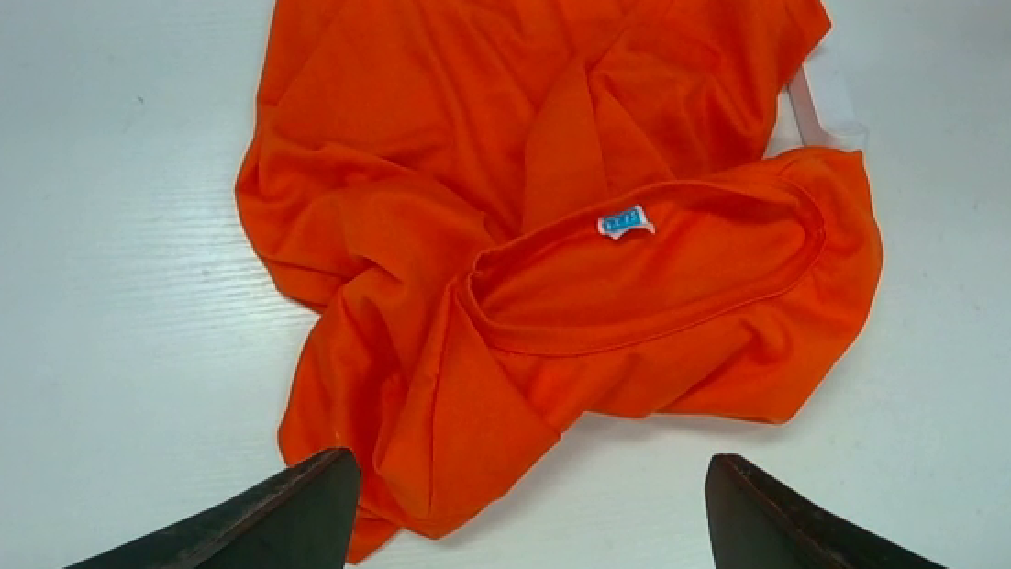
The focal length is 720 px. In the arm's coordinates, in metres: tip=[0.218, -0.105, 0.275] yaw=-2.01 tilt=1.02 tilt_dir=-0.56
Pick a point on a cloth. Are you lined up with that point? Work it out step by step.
Cloth: pixel (477, 101)
Spot straight below the gripper: (467, 471)
Error right in the picture ~ 0.006 m
Error up in the picture ~ 0.214 m
Picture right, in the arm's axes = (cos(yaw), sin(yaw)) = (cos(-2.01), sin(-2.01)) = (-0.425, -0.905)
Picture up, in the arm's axes = (-sin(yaw), cos(yaw)) = (0.905, -0.425)
Move = error right * picture right + error up * picture up = 0.006 * (-0.425, -0.905) + 0.214 * (0.905, -0.425) = (0.191, -0.096) m
Target = tip + move = (0.218, -0.105) + (0.191, -0.096) = (0.409, -0.201) m
Length of the move = sqrt(0.191**2 + (-0.096)**2) = 0.214 m
Lined up (within 0.02 m)? 0.214 >= 0.02, so no
